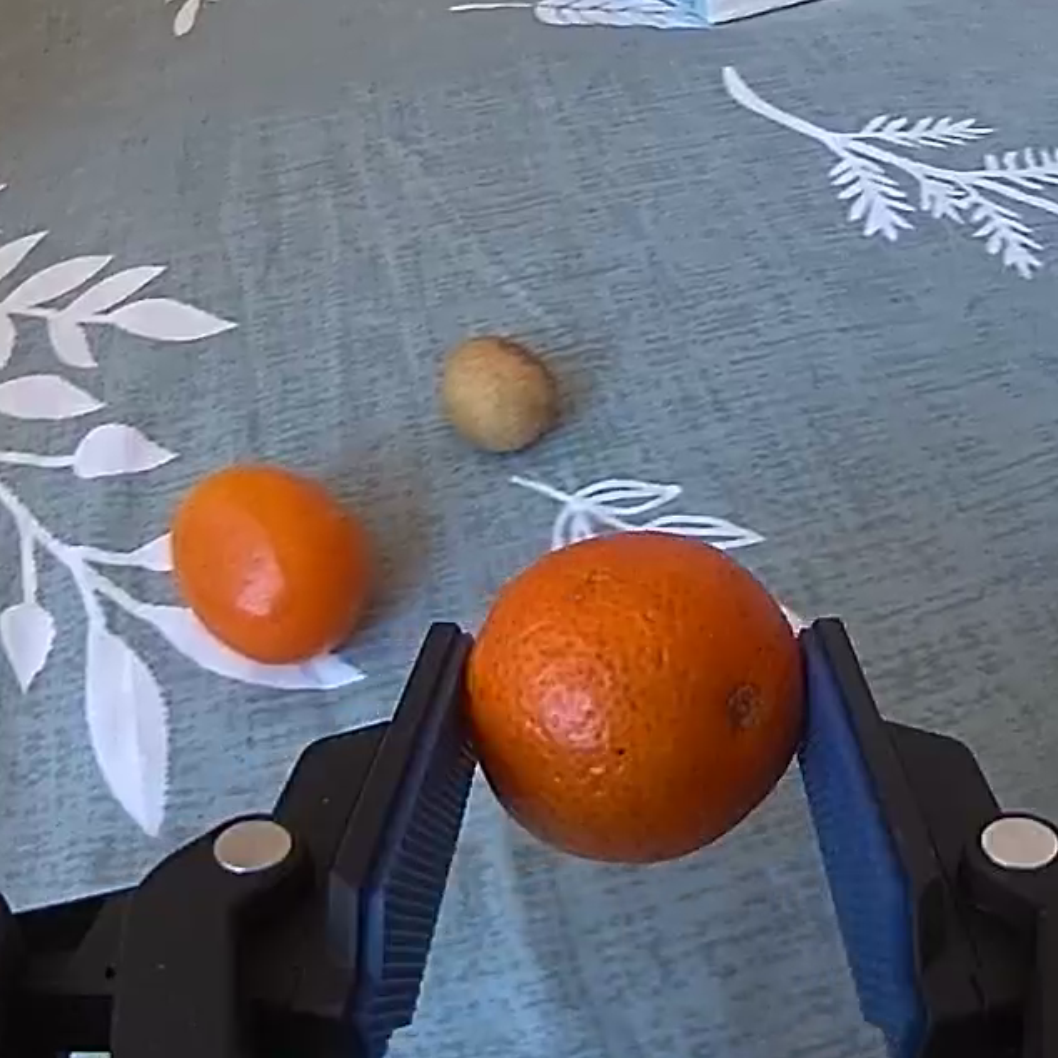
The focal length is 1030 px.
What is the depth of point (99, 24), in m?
0.429
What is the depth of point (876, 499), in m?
0.218
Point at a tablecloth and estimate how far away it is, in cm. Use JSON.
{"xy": [982, 623], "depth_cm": 19.4}
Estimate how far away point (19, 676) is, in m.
0.186
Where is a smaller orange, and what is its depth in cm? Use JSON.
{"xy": [267, 564], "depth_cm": 17.8}
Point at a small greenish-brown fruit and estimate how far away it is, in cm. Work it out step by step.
Position in the image: (498, 392)
Opposite edges: (438, 395), (563, 395)
Size in pixels = 563 − 438 = 125 px
Real size ≈ 2.8 cm
Distance = focal length × real size ÷ size in pixels = 1030 × 2.8 ÷ 125 = 23.1 cm
